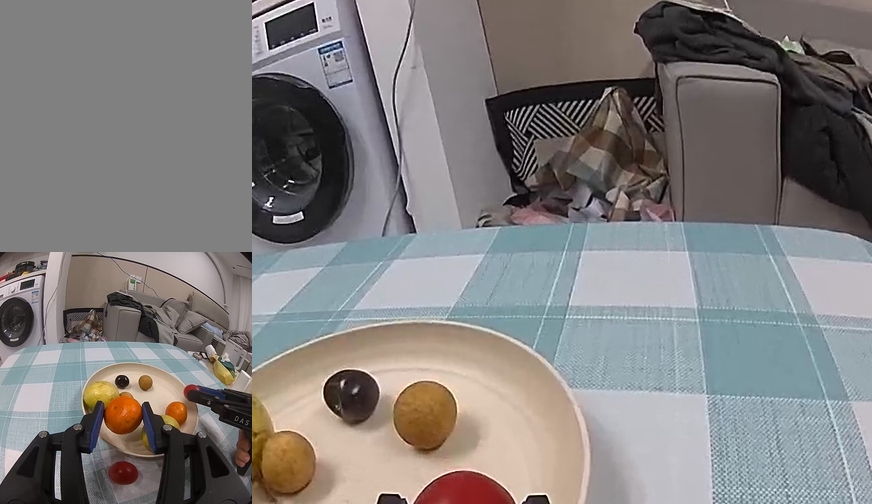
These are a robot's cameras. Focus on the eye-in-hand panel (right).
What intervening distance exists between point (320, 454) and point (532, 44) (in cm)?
151.9

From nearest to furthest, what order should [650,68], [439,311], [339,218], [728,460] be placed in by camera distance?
1. [728,460]
2. [439,311]
3. [339,218]
4. [650,68]

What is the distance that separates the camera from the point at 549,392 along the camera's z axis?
197 mm

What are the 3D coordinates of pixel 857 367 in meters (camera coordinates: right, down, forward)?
(0.159, 0.047, 0.229)

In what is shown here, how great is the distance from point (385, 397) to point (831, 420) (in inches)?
8.40

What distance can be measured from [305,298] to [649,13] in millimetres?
909

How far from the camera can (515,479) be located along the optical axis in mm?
178

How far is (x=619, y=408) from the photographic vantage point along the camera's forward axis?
21.7cm

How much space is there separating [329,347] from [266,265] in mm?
267

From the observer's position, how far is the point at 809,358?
0.784ft

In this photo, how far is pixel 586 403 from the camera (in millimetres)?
221

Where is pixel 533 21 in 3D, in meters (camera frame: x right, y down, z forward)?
(-0.053, -0.734, 1.476)

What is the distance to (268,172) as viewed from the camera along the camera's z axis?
4.209 feet

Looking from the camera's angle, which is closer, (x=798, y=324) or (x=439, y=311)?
(x=798, y=324)

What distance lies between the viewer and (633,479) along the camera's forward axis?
17.9cm

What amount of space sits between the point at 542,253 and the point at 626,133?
3.868ft

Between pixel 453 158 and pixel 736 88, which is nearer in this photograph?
pixel 736 88

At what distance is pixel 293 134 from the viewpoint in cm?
134.6

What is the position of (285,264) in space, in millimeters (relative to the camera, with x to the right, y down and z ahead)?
(-262, 1, 434)

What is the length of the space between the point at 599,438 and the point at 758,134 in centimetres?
74.2

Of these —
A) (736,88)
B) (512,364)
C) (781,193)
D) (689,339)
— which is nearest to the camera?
(512,364)

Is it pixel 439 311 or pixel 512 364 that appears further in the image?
pixel 439 311

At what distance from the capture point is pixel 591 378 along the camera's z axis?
0.779 feet
